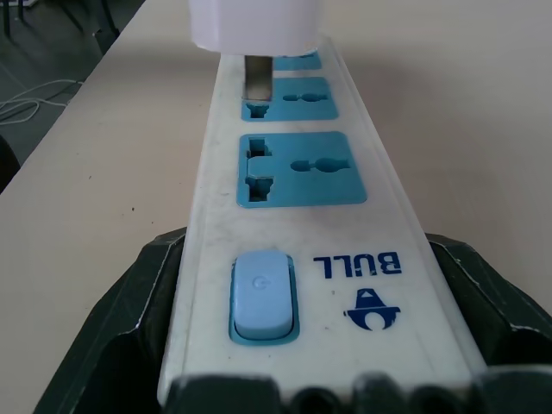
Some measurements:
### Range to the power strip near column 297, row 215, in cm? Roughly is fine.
8 centimetres

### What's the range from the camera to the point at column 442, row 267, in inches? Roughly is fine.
3 inches

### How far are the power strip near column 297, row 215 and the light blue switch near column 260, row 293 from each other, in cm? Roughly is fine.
2 centimetres

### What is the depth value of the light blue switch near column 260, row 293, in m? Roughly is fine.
0.07 metres

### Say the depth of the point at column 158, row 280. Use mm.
67 millimetres

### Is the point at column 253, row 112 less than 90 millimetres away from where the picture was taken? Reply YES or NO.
NO

